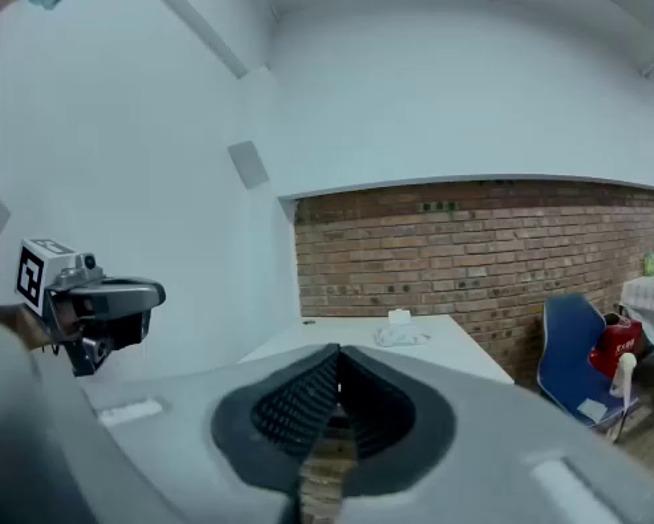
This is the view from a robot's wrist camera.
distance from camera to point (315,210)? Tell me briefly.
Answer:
Point (315,210) appears at a camera distance of 111.1 centimetres.
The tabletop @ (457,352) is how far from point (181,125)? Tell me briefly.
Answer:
Measured in 3D, the distance from point (181,125) to the tabletop @ (457,352) is 126.0 centimetres.
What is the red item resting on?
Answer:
The red item is on the blue chair.
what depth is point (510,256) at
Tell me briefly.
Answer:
Point (510,256) is at a depth of 82.7 centimetres.
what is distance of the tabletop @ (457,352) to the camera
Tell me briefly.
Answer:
From the lens, the tabletop @ (457,352) is about 57.0 centimetres away.
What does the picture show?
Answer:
A wide-angle view past a gripper's dark jaws shows a white table against a brick wall, a blue chair on the right, and another device with a square black-and-white marker on the left.
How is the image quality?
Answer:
Slightly soft, with wide-angle distortion.
